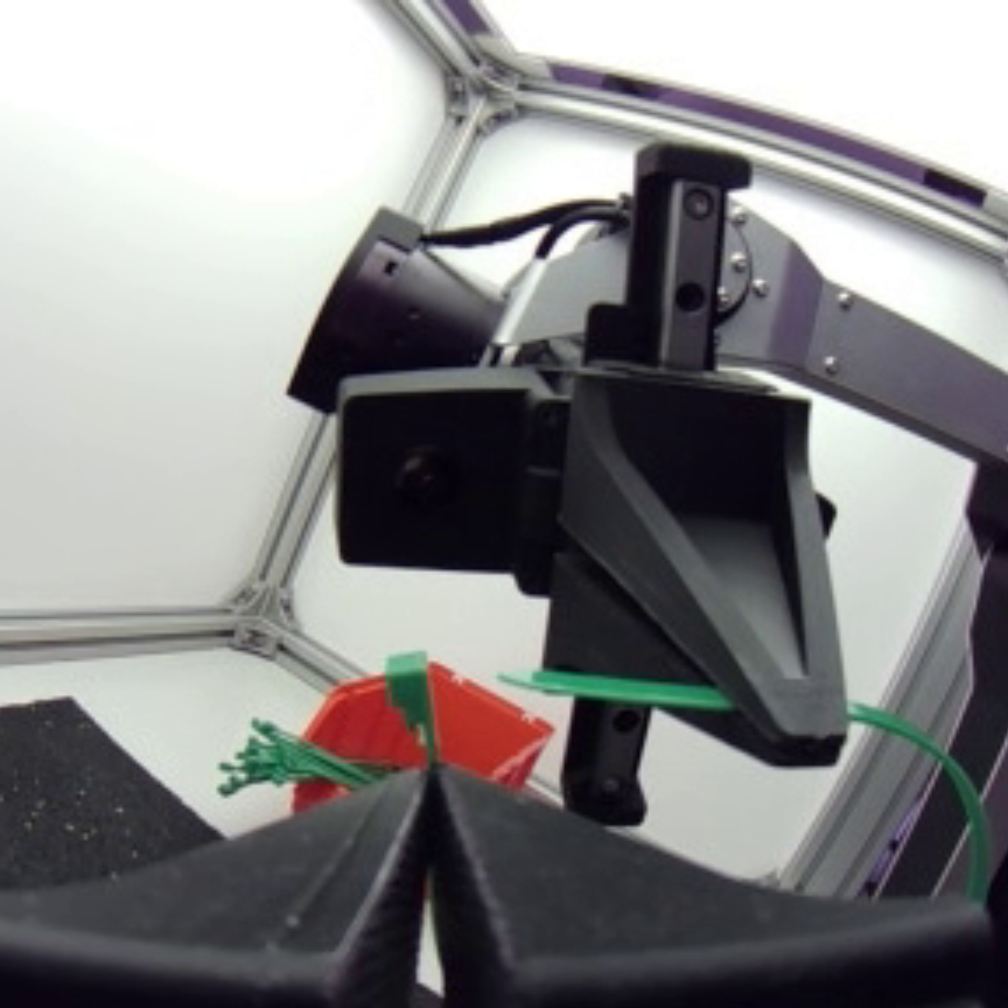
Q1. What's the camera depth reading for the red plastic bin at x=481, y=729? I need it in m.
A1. Looks like 0.750m.

